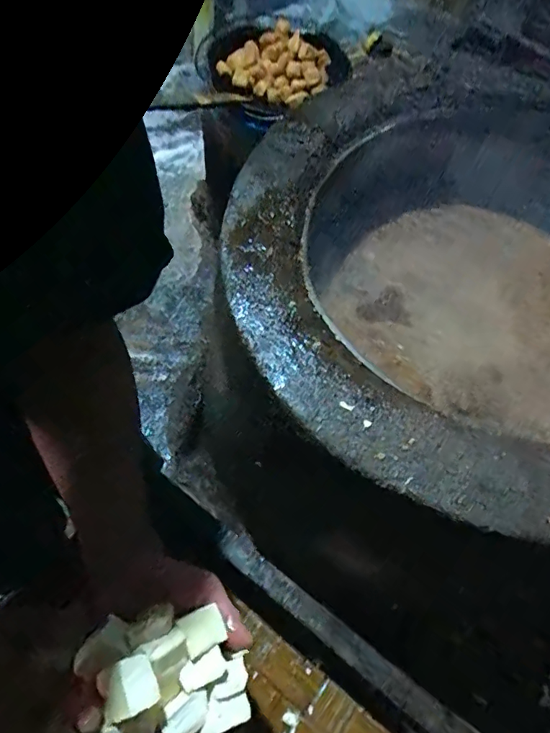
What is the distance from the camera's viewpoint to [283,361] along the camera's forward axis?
0.693 m

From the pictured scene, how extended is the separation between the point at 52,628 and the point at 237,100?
1010 mm

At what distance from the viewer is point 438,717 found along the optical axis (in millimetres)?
420

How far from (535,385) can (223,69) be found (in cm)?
97.9

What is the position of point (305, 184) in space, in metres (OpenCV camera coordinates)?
(0.056, -0.334, 0.886)

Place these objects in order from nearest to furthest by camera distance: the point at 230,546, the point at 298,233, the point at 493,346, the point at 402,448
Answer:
the point at 230,546
the point at 402,448
the point at 298,233
the point at 493,346

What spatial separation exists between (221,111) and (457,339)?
722 mm

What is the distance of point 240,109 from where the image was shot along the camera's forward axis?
103.4 centimetres

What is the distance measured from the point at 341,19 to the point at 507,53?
4.637 feet

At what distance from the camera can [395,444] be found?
0.635m

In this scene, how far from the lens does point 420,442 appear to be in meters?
0.640

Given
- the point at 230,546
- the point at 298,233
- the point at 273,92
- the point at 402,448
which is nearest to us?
the point at 230,546

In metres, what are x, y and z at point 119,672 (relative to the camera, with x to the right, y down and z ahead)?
(-0.107, 0.210, 0.330)

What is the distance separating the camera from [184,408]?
4.296 feet

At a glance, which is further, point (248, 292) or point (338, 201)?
point (338, 201)

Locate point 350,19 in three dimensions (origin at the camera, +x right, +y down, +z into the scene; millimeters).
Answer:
(323, -1476, 2051)

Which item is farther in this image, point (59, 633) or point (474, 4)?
point (474, 4)

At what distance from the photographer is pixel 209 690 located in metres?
0.359

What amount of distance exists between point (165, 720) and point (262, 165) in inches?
32.60

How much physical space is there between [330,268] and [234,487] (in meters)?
0.594

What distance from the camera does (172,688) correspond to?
0.352 m

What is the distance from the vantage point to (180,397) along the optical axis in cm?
131.7

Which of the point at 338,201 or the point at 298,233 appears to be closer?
the point at 298,233
